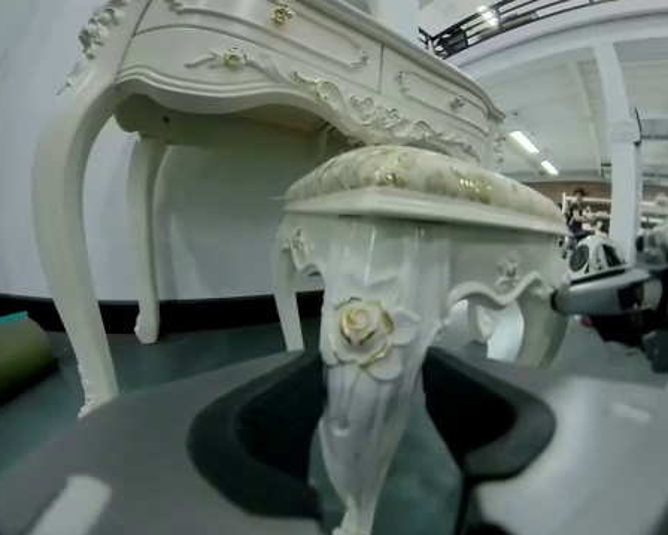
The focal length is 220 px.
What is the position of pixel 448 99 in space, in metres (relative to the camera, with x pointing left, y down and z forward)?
(-0.247, -0.377, 0.376)

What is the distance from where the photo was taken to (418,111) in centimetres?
36.1

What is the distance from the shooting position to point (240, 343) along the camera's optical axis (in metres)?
0.638

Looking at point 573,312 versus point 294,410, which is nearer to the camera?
point 294,410

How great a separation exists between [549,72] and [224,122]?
341.6 centimetres

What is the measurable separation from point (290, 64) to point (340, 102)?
0.094 meters

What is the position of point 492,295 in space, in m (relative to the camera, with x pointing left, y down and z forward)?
(-0.086, 0.018, 0.105)

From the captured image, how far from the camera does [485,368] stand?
6.4cm

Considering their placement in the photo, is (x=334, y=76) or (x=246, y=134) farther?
(x=246, y=134)

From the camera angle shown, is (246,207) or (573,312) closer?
(573,312)

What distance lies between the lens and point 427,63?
0.331 meters

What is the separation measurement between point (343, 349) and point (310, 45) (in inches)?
15.82

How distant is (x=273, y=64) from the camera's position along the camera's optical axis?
0.753 ft

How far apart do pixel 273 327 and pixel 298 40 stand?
2.445ft

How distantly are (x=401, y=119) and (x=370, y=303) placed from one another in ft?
1.306

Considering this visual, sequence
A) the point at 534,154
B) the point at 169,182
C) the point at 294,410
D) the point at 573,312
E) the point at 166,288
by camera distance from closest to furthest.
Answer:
the point at 294,410 → the point at 573,312 → the point at 169,182 → the point at 166,288 → the point at 534,154

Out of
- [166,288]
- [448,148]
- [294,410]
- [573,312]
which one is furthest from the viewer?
[166,288]

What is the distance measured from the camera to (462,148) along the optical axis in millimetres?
412

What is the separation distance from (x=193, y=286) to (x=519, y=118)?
4.914 meters

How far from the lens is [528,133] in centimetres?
292.1

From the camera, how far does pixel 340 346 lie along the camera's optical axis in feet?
0.285

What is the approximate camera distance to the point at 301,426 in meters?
0.082

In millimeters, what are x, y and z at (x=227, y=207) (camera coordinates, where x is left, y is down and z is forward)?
(309, -164, 612)
